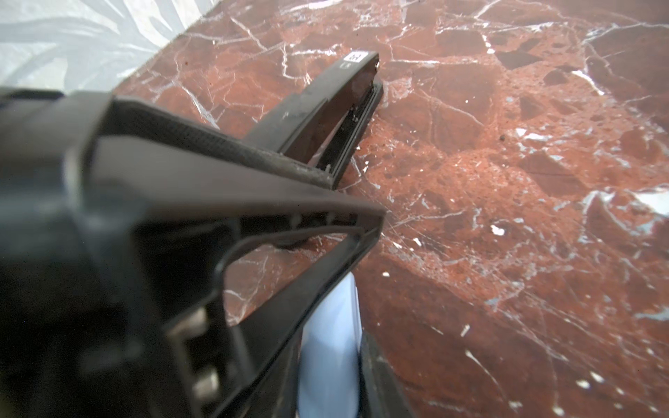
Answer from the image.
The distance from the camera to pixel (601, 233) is 12 centimeters.
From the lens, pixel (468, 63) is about 20 centimeters away.
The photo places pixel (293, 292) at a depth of 8 centimeters.
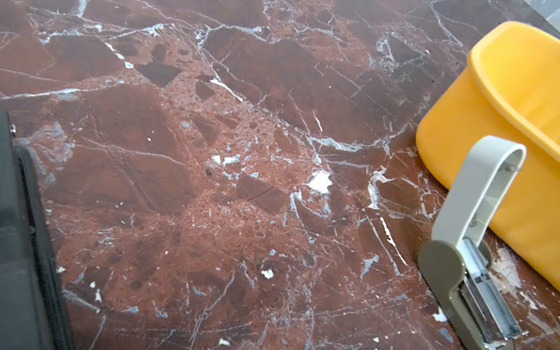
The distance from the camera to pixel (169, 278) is 15 centimeters.
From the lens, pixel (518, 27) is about 32 centimeters away.
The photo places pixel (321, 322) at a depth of 17 centimeters.
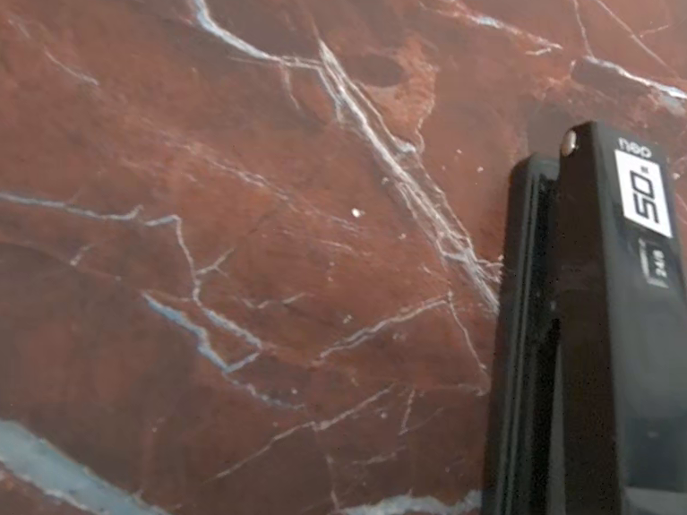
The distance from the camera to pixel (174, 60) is 15 centimeters.
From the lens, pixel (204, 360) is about 14 centimeters away.
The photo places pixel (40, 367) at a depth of 13 centimeters.
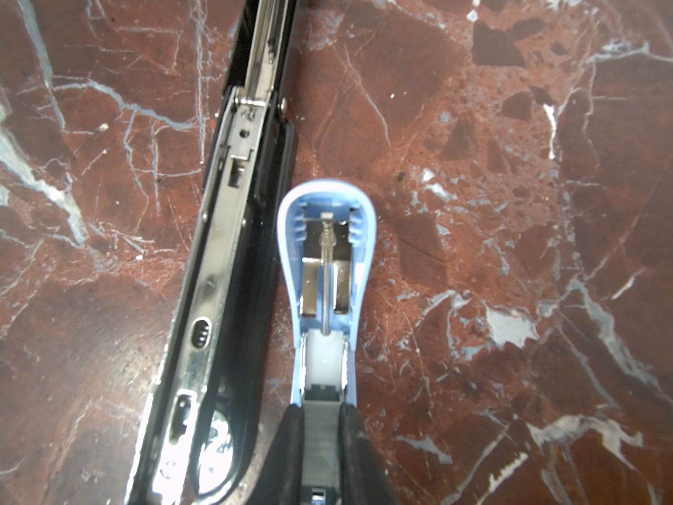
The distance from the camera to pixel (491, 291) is 13 centimeters.
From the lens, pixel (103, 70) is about 14 centimeters away.
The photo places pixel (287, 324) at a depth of 12 centimeters.
